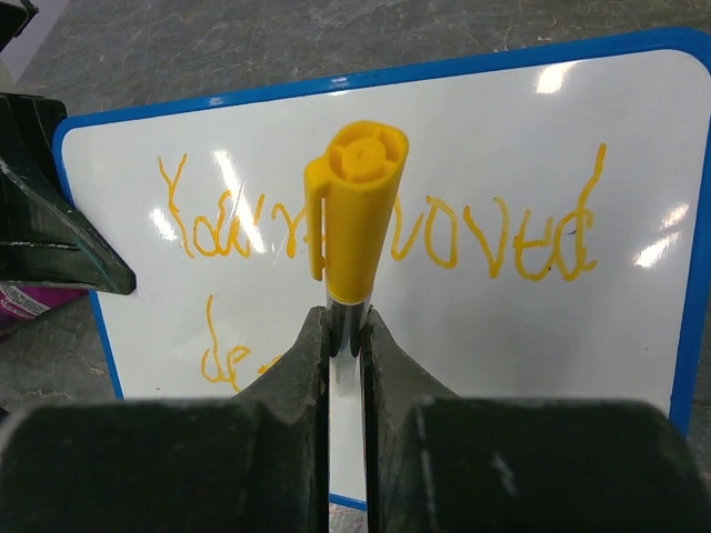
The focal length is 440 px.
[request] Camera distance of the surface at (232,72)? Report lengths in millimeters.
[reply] ~426 mm
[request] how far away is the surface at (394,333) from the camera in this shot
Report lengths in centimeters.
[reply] ~19.1 cm
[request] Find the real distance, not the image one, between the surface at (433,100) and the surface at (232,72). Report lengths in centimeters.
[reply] ~33.5 cm
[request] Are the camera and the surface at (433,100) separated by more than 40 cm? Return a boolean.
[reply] False
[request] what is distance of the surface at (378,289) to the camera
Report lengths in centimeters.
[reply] ~18.8 cm
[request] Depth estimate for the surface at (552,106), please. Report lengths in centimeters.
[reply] ~14.3 cm
